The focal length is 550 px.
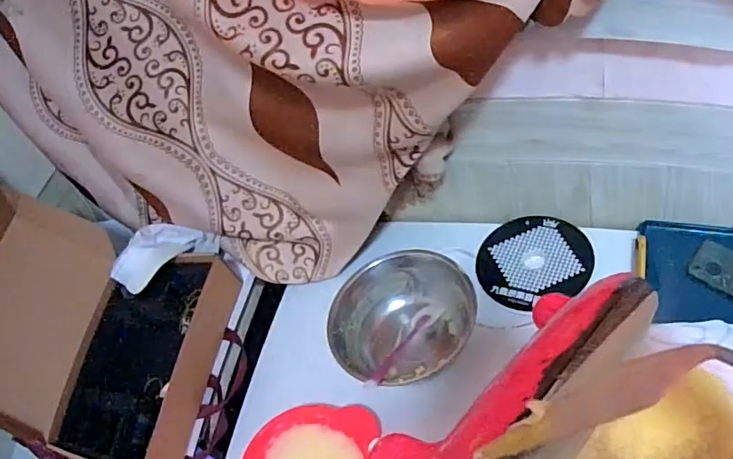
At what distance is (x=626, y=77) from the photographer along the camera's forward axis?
60.7 cm

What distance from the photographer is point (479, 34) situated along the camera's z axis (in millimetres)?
557

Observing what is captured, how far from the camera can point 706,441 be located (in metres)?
0.413

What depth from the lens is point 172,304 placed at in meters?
0.874

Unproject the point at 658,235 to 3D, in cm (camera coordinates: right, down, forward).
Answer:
(44.3, -0.2, 75.5)

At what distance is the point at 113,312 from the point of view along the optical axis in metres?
0.908

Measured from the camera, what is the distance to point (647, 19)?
1.687ft

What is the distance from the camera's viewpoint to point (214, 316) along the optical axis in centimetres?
81.3

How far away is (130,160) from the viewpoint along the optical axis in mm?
777

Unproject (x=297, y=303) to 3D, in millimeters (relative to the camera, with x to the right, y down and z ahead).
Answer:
(-119, 122, 929)

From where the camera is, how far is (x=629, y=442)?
0.441 meters
